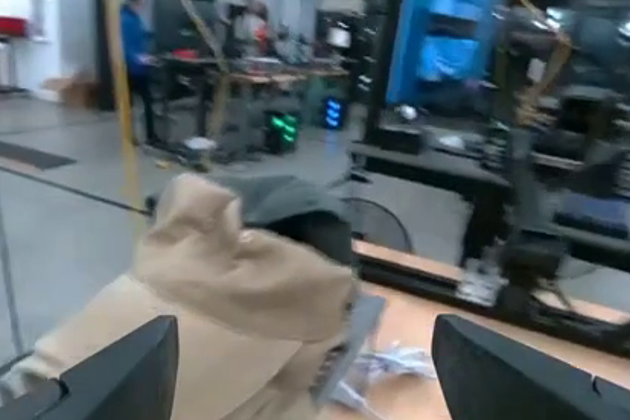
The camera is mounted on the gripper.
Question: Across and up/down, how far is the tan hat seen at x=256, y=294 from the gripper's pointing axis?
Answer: 1.2 cm to the left / 8.6 cm down

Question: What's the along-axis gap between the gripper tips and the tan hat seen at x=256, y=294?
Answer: 19.8 cm

